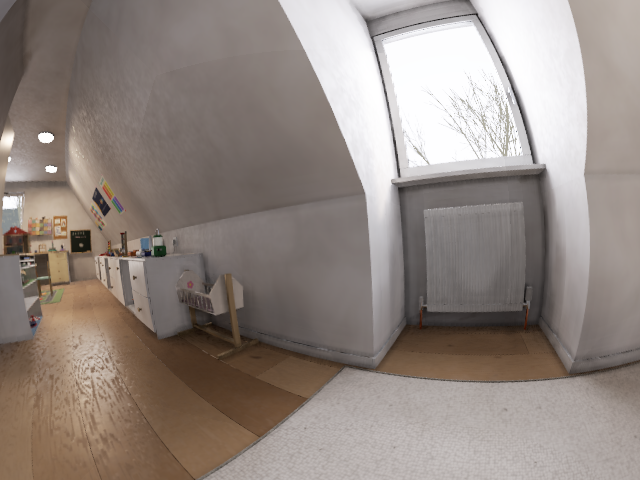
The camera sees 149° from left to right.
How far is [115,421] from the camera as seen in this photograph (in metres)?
0.479

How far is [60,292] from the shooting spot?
93.33 inches

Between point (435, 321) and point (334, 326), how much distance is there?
72.6 cm

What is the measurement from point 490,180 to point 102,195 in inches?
170.63

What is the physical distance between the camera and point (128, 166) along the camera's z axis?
161.1 cm

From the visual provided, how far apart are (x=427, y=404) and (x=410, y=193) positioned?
1173 mm

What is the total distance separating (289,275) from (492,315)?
4.039 feet

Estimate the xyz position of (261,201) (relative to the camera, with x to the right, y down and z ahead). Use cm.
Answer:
(-31.2, -20.5, 125.9)

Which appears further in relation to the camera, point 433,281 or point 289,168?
point 433,281

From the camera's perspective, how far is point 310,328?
117.3 cm

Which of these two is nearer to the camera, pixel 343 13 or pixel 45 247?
pixel 343 13

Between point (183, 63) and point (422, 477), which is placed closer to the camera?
point (422, 477)

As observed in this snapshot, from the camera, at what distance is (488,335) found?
106.2cm

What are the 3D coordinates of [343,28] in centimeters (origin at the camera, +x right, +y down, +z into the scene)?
(13.0, -117.4, 98.4)

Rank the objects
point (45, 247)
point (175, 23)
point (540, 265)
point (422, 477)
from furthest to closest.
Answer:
point (45, 247)
point (540, 265)
point (175, 23)
point (422, 477)

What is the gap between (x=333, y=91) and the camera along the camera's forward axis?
80.3 cm

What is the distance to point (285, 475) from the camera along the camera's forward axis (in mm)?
417

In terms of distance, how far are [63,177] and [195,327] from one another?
5.589 m

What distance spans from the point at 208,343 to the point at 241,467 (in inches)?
39.98

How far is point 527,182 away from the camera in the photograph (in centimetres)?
101.4

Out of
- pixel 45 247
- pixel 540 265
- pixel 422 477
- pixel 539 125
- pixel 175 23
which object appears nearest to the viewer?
pixel 422 477

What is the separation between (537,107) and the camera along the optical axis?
74.4 cm

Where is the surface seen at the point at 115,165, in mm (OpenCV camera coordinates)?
(-2011, -733, 1712)
